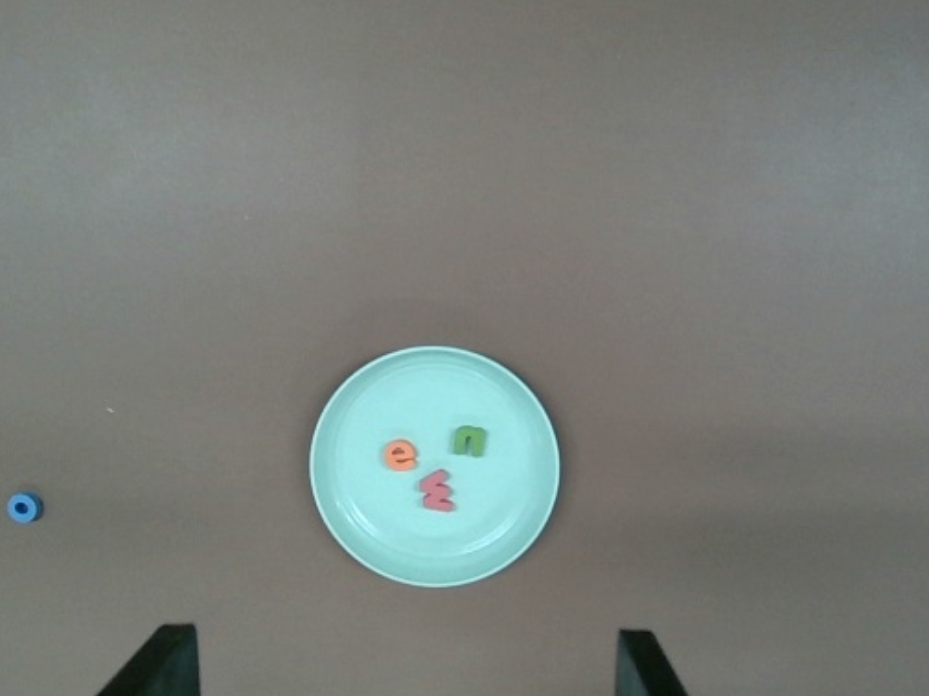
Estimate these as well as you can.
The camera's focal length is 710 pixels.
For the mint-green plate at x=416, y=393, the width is 197 millimeters.
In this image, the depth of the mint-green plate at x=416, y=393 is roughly 572 millimeters.
